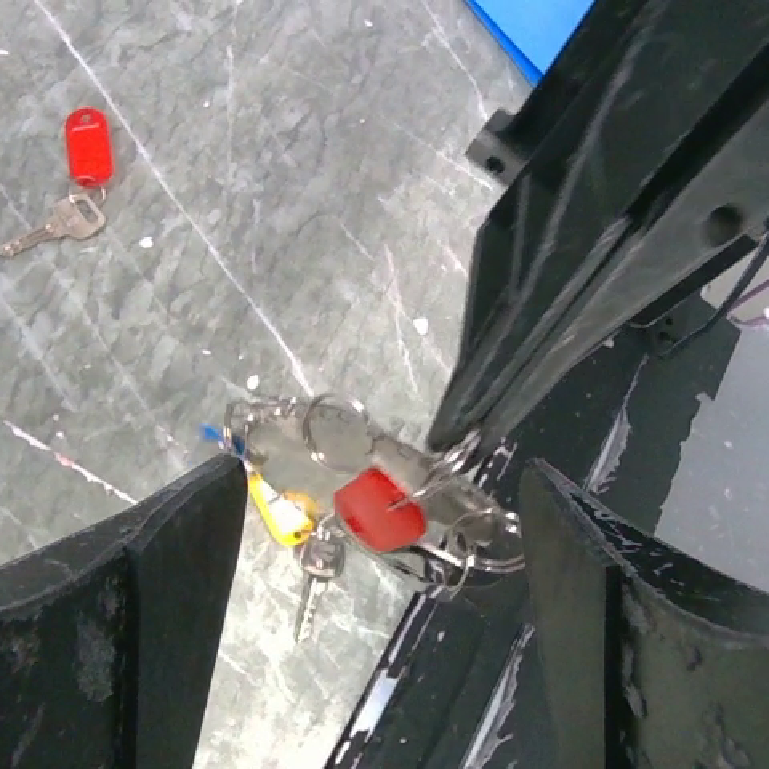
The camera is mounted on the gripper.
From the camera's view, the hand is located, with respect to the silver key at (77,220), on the right.
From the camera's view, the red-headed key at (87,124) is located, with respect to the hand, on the left.
